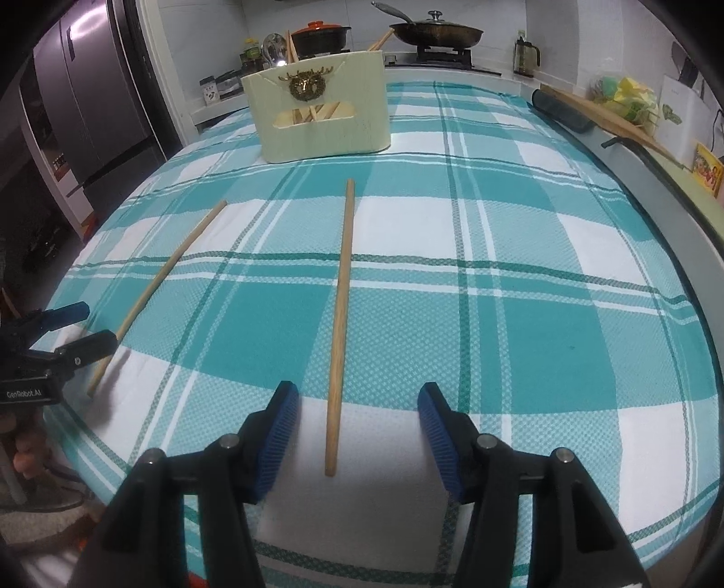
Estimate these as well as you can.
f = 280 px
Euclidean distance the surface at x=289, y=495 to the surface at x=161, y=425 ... 3.5 in.
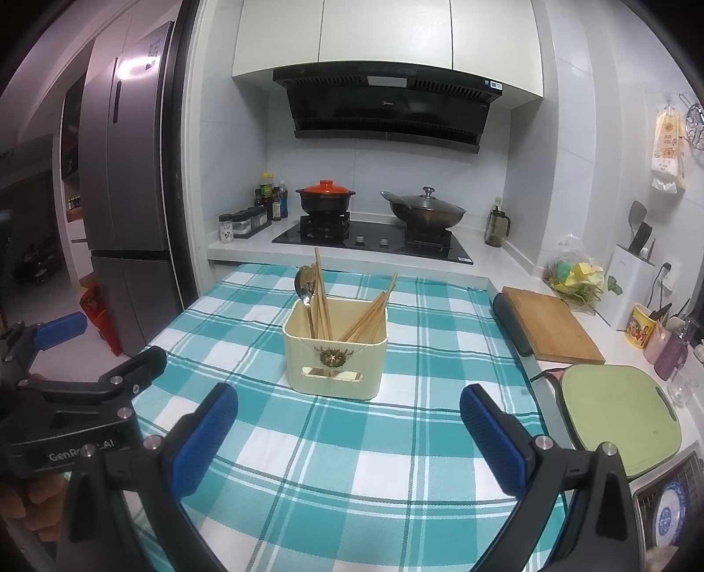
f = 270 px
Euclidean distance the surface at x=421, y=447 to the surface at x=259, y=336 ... 16.0 in.
